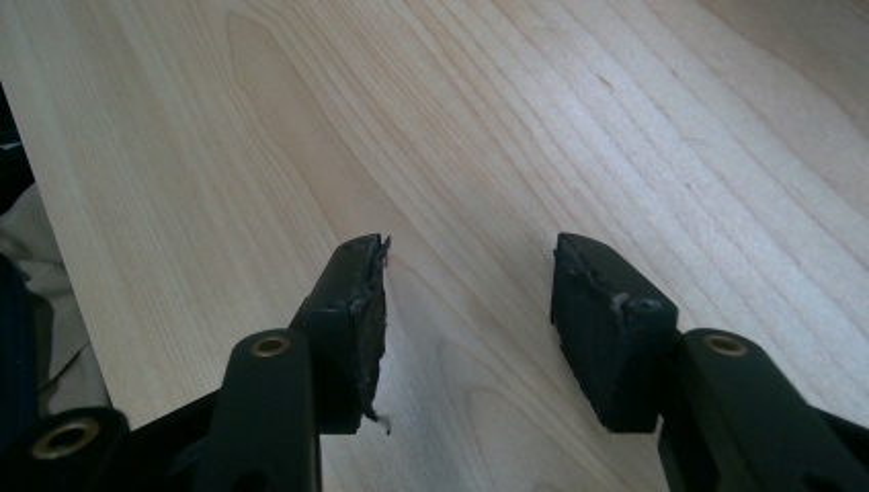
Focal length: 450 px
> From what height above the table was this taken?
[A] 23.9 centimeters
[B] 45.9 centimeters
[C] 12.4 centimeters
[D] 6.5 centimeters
C
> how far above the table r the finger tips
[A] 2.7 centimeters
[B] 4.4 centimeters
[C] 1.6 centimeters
C
